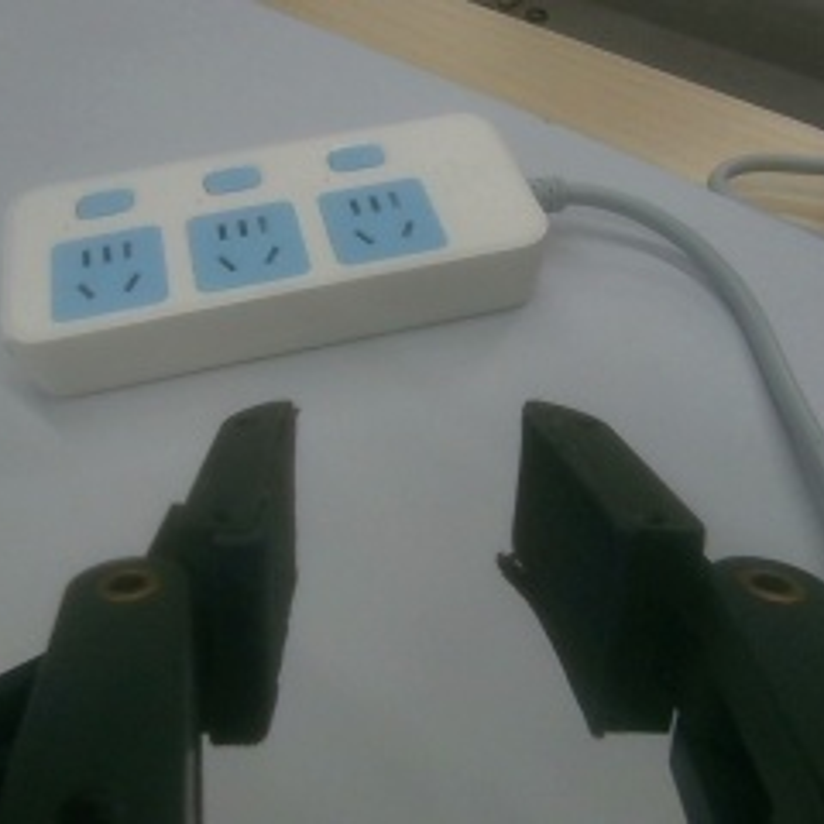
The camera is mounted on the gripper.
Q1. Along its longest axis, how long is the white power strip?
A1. It comes to about 16.5cm.

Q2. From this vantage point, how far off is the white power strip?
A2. Its depth is about 22.7cm.

